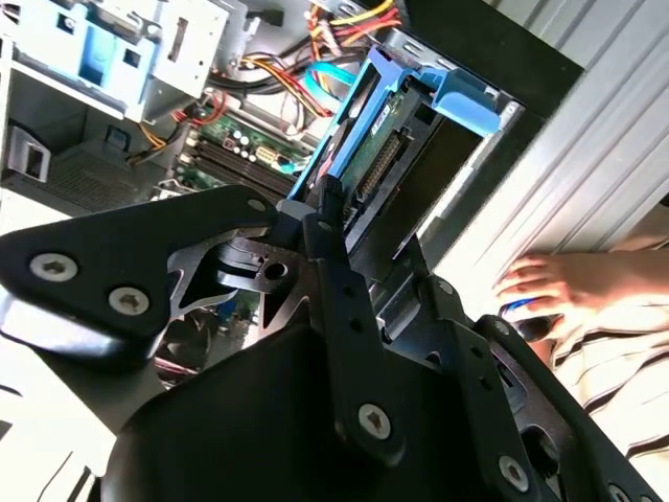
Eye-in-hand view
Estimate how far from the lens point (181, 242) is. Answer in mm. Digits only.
87
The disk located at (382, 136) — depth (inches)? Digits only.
6
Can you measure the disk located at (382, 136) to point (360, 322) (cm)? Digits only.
8
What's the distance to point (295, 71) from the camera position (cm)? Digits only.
37
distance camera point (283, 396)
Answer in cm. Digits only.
7
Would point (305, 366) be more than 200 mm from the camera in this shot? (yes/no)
No.
